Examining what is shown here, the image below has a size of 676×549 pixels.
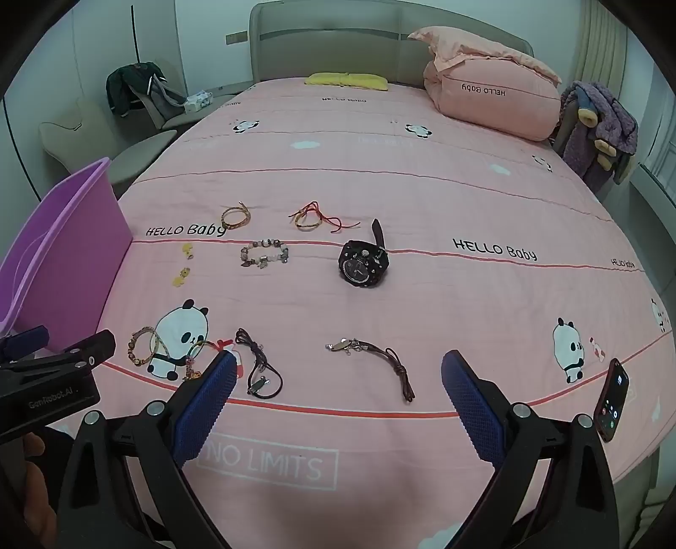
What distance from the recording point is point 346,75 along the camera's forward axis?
1.154 meters

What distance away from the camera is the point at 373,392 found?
0.270 meters

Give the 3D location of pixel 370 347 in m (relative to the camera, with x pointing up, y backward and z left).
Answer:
(-0.069, -0.297, -0.036)

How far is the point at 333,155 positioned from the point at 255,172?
19.5 centimetres

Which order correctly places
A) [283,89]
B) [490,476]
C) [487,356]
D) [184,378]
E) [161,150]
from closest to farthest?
[490,476]
[184,378]
[487,356]
[161,150]
[283,89]

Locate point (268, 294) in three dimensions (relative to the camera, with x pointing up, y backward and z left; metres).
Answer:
(-0.008, -0.344, 0.096)

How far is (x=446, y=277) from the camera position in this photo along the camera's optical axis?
0.370 metres

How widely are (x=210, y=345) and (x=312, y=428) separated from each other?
16.2 cm

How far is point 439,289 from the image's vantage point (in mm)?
356

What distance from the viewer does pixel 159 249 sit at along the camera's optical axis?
0.391 meters

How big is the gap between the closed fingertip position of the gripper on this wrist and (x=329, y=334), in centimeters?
18.4

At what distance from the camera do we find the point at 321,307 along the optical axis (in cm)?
33.5

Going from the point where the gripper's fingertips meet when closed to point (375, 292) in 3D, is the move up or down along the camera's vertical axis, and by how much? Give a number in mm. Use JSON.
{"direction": "up", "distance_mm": 31}

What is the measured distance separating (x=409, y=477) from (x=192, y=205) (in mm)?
589

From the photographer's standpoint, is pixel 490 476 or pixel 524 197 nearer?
pixel 490 476

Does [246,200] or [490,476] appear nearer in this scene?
[490,476]

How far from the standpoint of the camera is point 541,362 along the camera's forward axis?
0.283 meters

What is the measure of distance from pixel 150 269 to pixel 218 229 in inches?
5.74

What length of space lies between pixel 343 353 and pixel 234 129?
843mm

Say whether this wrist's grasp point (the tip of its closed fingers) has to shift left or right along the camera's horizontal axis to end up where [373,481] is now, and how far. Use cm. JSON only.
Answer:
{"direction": "right", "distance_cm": 3.4}

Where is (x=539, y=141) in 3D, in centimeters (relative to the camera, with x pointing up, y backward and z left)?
(77.2, -89.0, -104.6)

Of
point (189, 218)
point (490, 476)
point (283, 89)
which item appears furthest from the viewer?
point (283, 89)

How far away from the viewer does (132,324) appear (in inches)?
11.93

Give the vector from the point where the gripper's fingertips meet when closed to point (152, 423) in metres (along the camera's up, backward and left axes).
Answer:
(-0.004, 0.075, 0.057)

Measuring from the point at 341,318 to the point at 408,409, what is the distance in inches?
5.42

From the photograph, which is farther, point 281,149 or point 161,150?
point 161,150

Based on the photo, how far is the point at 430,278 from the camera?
14.49 inches
